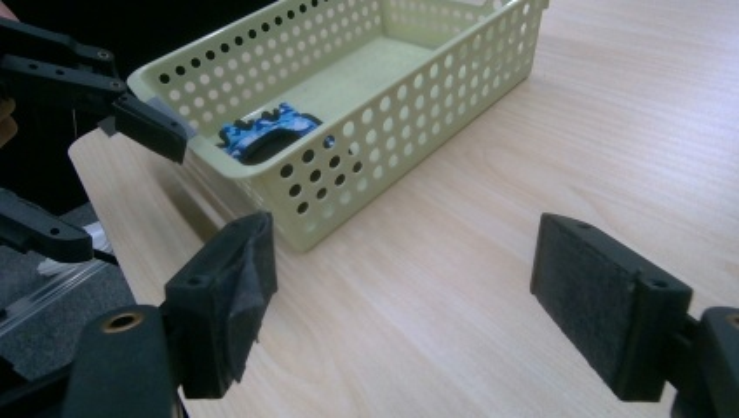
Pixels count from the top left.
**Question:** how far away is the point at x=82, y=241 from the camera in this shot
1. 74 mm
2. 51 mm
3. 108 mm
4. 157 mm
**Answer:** 4. 157 mm

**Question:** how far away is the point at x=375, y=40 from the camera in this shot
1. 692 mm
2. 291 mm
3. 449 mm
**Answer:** 3. 449 mm

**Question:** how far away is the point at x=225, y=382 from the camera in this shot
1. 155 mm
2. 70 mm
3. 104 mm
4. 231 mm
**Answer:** 2. 70 mm

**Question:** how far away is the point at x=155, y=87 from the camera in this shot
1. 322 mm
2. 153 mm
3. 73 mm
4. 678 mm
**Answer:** 1. 322 mm

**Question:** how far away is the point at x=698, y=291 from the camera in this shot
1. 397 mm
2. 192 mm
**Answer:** 2. 192 mm

